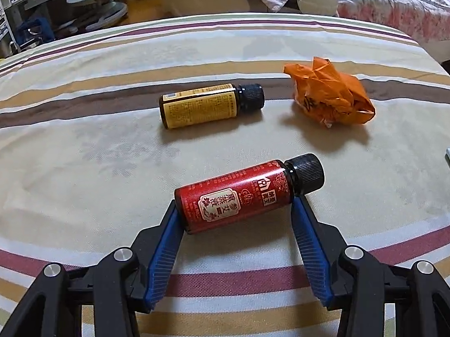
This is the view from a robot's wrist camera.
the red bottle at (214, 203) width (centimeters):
2
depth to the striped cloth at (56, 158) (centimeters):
16
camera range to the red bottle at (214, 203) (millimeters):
106
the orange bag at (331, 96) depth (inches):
6
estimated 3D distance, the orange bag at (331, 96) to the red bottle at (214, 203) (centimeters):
10
